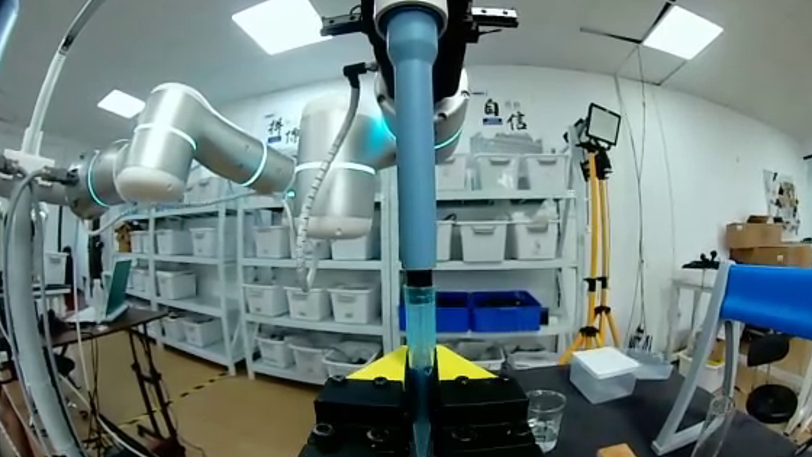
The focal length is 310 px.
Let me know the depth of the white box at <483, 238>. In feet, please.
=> The white box at <483, 238> sits about 6 ft away.
